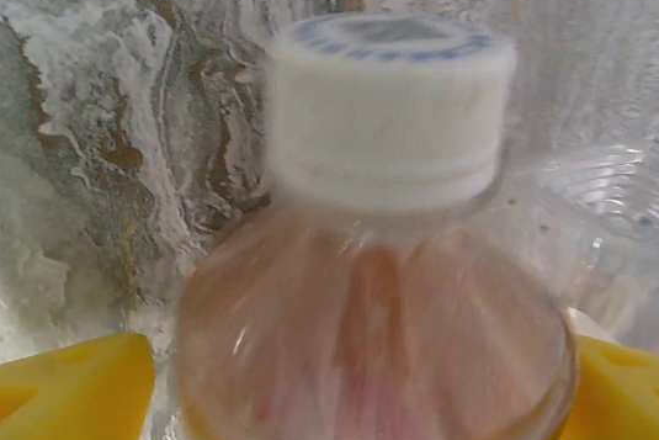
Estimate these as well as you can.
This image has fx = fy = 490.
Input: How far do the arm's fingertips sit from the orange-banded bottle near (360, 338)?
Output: approx 6 mm
